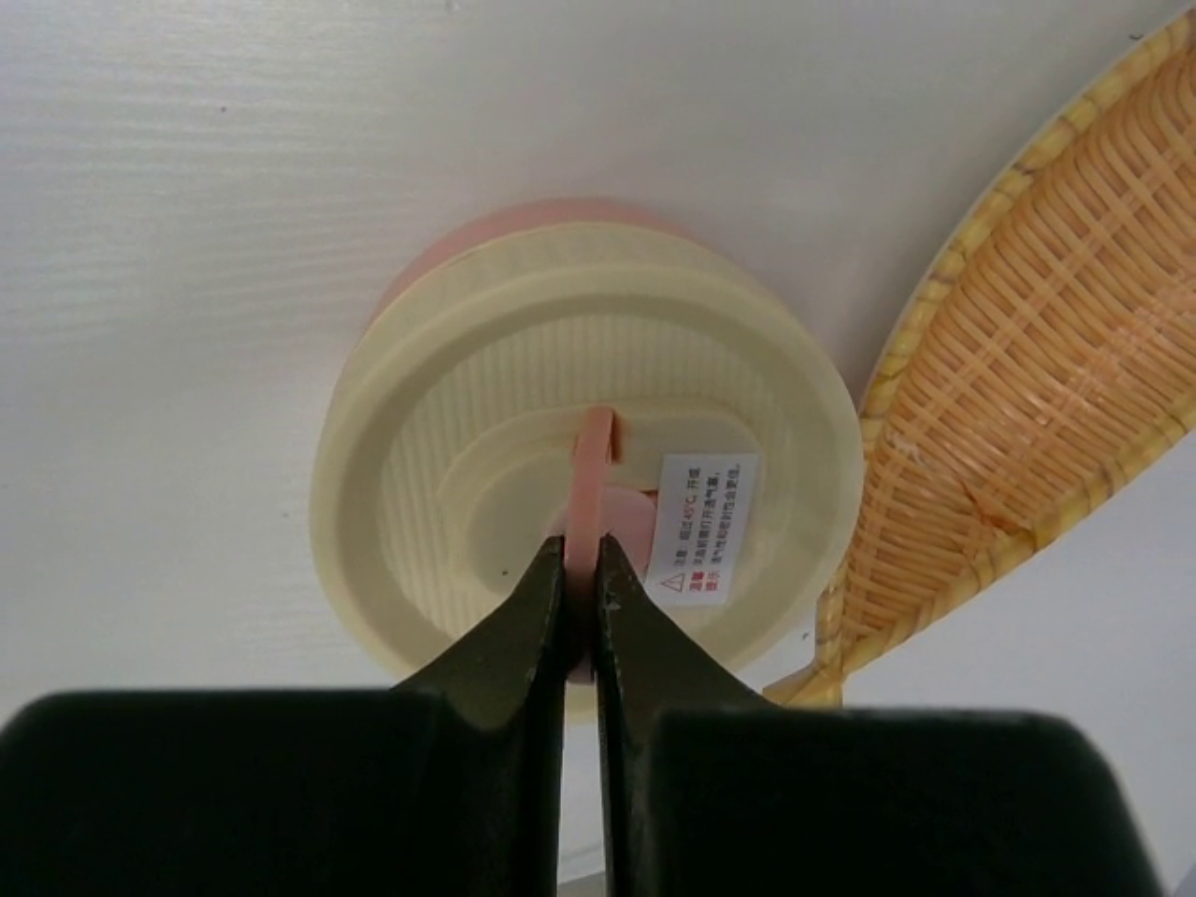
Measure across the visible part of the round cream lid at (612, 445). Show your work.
Real span ≈ 10.3 cm
Opposite edges: (318, 450), (858, 441)
Span in pixels = √((858 − 318)² + (450 − 441)²) = 540 px
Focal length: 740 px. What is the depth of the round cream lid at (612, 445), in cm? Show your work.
Distance from the camera = focal length × real span / span in pixels = 740 × 10.3 / 540 = 14.1 cm
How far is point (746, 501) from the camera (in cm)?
15.1
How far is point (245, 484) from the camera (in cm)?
20.4
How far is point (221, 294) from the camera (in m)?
0.177
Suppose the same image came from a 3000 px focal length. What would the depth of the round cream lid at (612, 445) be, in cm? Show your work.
Distance from the camera = focal length × real span / span in pixels = 3000 × 10.3 / 540 = 57.2 cm
